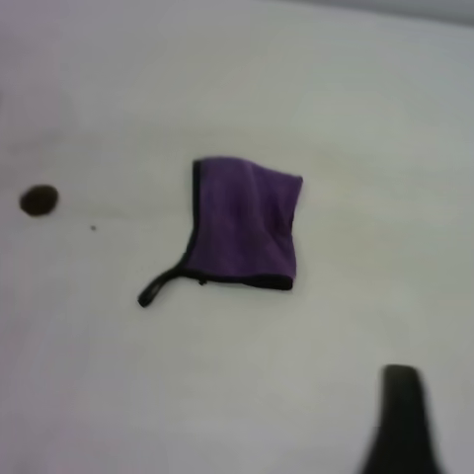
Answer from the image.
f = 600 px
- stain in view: 1
